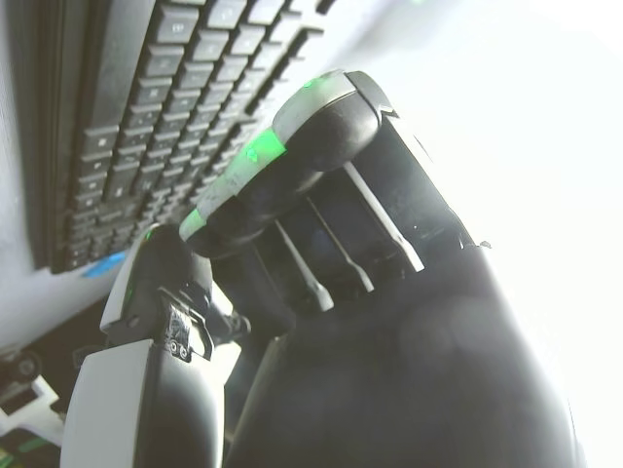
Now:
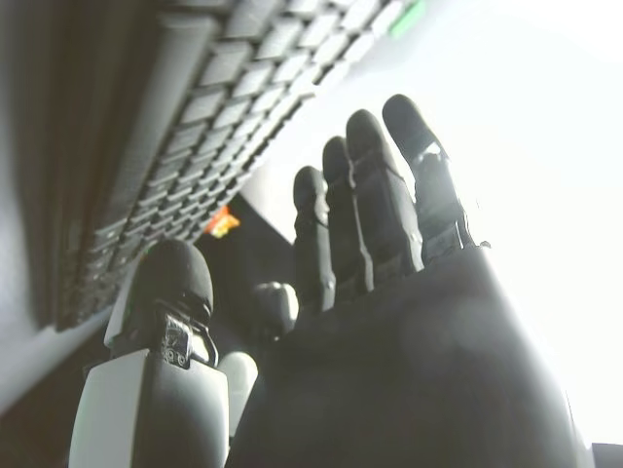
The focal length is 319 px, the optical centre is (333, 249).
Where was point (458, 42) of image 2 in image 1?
[481, 30]
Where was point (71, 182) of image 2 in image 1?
[57, 51]
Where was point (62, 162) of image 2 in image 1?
[50, 25]
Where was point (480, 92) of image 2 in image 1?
[501, 83]
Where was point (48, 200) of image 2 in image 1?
[39, 81]
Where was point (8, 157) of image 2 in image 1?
out of view
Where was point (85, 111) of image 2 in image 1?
out of view
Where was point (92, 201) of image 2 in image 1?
[80, 85]
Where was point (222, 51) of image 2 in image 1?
out of view
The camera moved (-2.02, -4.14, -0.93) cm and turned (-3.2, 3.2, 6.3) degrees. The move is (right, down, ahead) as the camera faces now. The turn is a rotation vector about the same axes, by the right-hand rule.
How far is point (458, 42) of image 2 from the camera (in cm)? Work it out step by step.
Match in image 1: (481, 30)
Lens distortion: small
With the camera's turn undone = (481, 30) rotated by (3.2, -3.2, -6.3) degrees = (439, -6)
Disparity in y = -6 - 42 = -48 px
Pixels from centre = -6 - 249 = -255 px
Depth = (focal length * move down - pixels from centre * move ahead) / disparity = (319 * (-4.14) - (-255) * (-0.93)) / (-48) = (-1320.66 - 237.15) / (-48) = -1557.81 / (-48) = 32.5 cm
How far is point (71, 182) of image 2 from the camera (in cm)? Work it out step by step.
Match in image 1: (57, 51)
Lens distortion: too large to triangulate
Estimated depth ~ 10.9 cm
